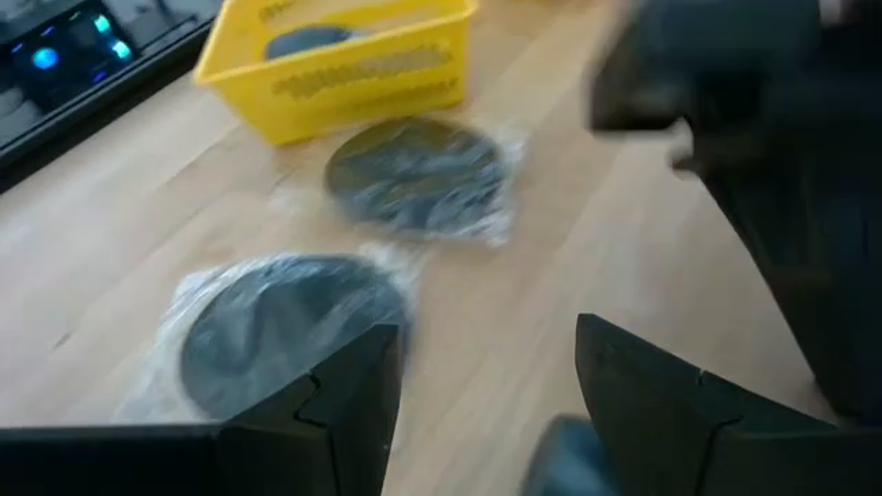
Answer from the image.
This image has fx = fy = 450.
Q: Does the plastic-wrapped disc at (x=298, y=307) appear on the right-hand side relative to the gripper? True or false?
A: false
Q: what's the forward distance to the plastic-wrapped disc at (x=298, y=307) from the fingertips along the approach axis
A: approximately 7.8cm
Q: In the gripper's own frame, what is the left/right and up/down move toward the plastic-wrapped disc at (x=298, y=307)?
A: 7.4cm to the left, 3.3cm down
